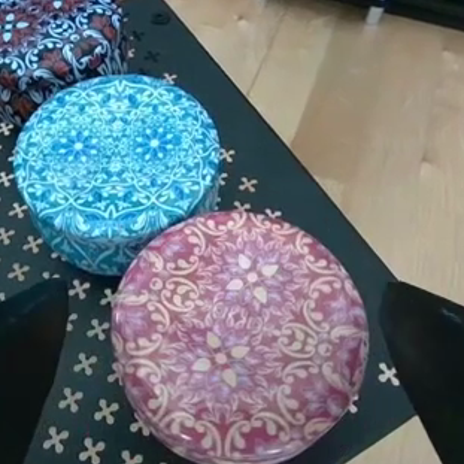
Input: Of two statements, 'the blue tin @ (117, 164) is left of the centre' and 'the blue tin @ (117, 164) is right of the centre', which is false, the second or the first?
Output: the second
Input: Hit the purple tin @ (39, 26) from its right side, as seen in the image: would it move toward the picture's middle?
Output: no
